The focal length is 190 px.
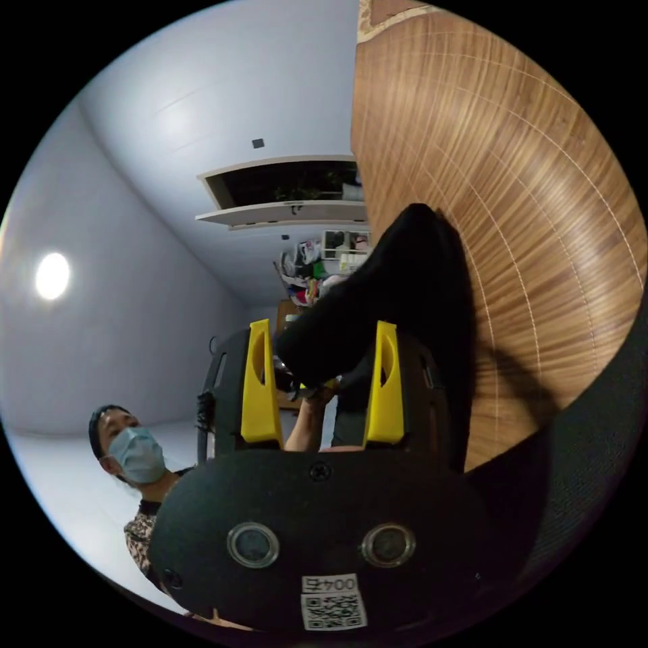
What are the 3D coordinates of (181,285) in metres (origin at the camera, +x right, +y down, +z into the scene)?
(-2.760, -0.850, 2.934)

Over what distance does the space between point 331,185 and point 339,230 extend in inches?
46.70

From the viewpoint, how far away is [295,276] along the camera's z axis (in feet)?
10.212

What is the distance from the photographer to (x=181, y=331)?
3007mm

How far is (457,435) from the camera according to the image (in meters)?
0.213

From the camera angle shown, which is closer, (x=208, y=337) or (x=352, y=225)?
(x=352, y=225)

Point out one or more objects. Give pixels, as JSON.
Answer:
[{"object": "mat", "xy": [513, 202]}, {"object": "pants", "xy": [411, 283]}]

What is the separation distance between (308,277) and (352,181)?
2020 millimetres

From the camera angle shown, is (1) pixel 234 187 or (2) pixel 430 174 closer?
(2) pixel 430 174

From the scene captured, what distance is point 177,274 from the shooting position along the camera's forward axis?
2802 millimetres

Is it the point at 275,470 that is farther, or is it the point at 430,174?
the point at 430,174

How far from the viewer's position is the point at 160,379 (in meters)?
2.429

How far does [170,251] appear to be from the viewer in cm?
253.3

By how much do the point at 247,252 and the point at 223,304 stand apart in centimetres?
192.0

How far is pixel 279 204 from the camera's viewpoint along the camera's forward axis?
5.408ft

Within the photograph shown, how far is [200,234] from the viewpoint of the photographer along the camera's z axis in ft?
8.664

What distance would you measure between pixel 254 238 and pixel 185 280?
5.449 ft

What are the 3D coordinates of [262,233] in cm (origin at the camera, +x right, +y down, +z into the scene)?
(-104.8, -157.8, 277.1)
